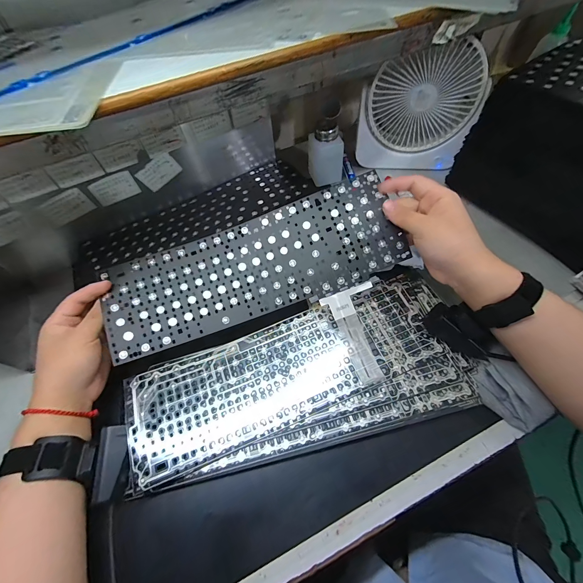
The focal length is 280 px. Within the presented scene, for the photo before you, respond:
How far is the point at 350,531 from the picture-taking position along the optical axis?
10.46 inches

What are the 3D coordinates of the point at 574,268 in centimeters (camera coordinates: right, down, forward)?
(39.9, -3.3, 39.3)

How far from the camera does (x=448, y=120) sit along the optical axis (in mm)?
463

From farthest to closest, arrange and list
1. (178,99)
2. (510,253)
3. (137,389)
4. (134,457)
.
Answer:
1. (510,253)
2. (137,389)
3. (134,457)
4. (178,99)

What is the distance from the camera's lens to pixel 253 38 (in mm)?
273

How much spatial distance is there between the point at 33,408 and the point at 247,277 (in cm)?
25.1

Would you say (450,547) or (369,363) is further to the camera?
(450,547)

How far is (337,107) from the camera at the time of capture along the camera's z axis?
458 millimetres

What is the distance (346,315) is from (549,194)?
323 millimetres

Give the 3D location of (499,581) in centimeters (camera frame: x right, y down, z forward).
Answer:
(25.8, 36.0, 34.5)

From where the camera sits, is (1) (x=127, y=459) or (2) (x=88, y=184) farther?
(2) (x=88, y=184)

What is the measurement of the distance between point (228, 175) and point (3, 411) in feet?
1.545

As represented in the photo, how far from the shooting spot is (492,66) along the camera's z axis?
70.7cm

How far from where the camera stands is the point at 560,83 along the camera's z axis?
0.336 m

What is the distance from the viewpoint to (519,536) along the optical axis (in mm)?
416

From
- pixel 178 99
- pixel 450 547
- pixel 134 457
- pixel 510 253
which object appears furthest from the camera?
pixel 510 253

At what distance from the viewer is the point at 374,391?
0.314 m

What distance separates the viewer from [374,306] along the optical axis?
14.37 inches

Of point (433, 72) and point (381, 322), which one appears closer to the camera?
point (381, 322)

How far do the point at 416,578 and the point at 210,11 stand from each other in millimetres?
713

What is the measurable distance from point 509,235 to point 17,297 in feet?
2.532

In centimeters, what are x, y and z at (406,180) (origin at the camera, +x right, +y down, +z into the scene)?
(12.9, -12.6, 31.4)

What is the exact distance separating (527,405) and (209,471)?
0.339m
